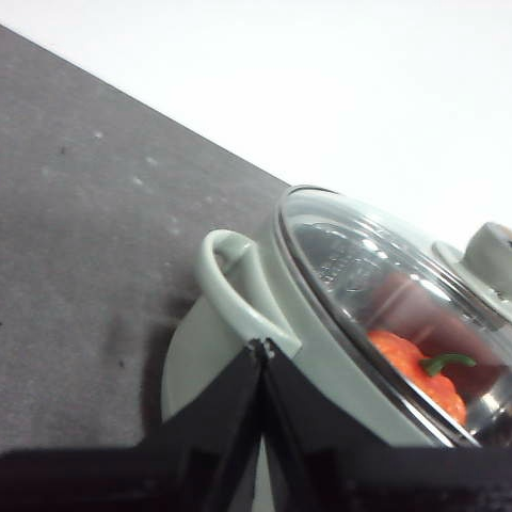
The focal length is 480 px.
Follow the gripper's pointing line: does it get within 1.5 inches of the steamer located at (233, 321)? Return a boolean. true
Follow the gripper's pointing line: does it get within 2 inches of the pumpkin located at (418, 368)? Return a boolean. false
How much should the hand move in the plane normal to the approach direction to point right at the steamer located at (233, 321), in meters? Move 0.011 meters left and 0.021 meters down.
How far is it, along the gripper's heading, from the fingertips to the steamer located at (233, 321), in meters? 0.058 meters along the approach axis.
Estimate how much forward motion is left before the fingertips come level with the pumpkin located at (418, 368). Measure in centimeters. The pumpkin located at (418, 368) is 14.5 centimeters ahead.
